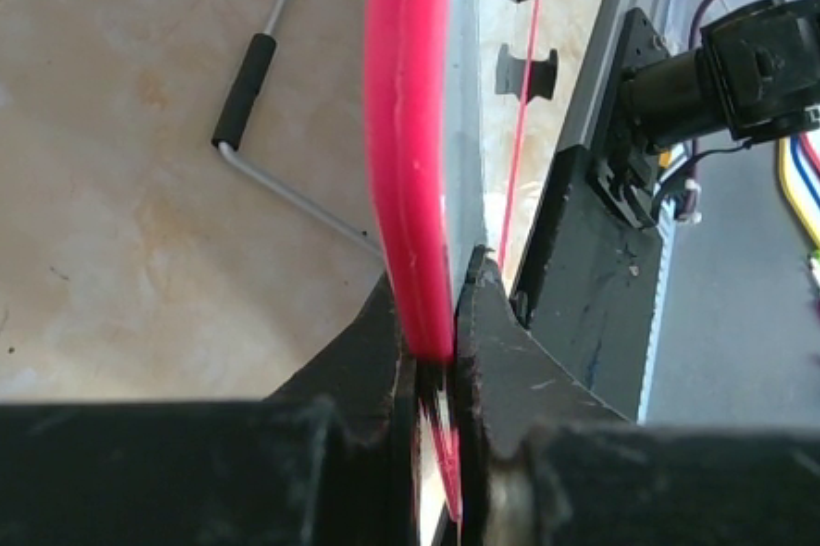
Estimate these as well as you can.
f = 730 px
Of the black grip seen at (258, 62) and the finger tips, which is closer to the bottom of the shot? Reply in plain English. The finger tips are nearer the bottom of the shot than the black grip seen at (258, 62).
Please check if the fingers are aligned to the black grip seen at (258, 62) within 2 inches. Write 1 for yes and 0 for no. 0
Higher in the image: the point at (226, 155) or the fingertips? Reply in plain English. The point at (226, 155) is higher in the image.
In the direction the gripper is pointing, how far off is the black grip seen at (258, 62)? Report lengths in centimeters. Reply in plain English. The approach-axis offset between the TCP and the black grip seen at (258, 62) is 14.6 centimeters.
